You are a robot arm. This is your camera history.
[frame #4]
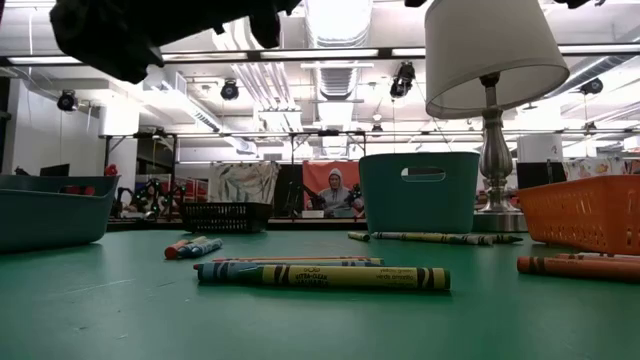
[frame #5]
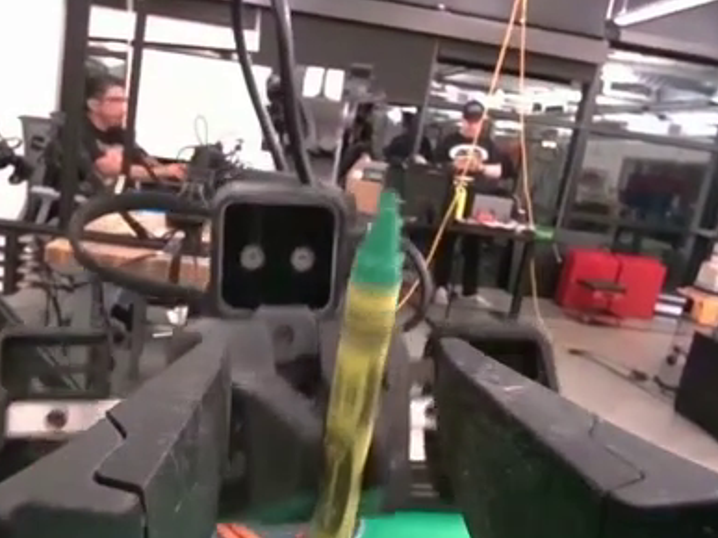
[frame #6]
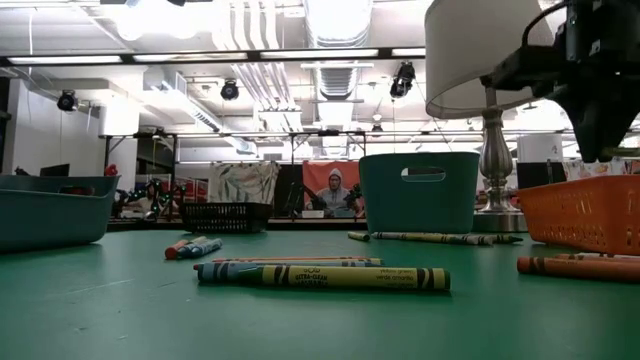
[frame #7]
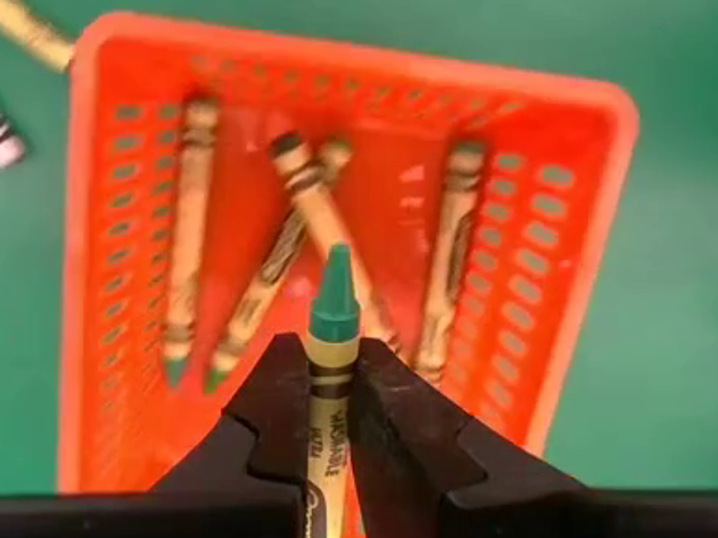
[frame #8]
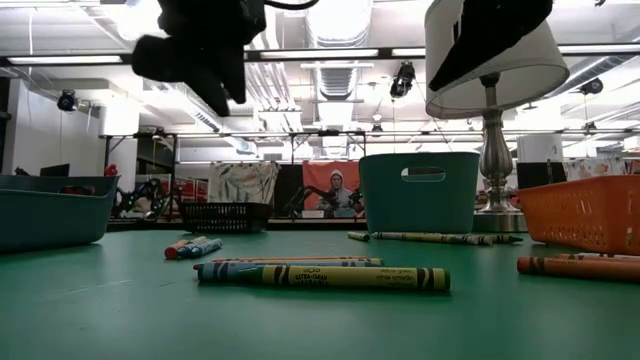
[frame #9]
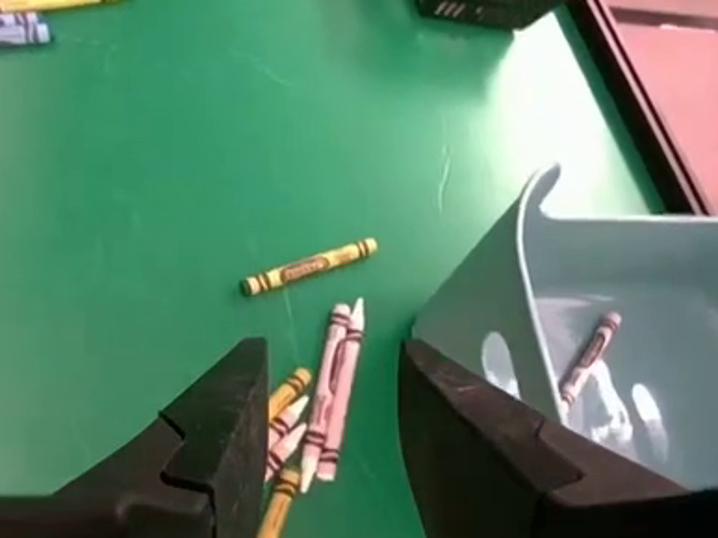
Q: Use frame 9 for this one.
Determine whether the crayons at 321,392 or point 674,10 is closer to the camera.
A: crayons at 321,392
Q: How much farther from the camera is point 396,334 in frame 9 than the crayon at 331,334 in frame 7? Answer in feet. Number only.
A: 0.8
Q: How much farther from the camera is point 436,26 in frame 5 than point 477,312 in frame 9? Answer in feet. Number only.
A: 12.8
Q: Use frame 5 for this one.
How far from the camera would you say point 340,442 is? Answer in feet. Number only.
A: 0.4
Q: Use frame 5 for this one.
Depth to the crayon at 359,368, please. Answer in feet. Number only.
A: 0.3
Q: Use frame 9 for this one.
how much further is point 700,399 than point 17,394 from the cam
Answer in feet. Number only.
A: 0.5
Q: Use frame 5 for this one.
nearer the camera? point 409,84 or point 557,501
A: point 557,501
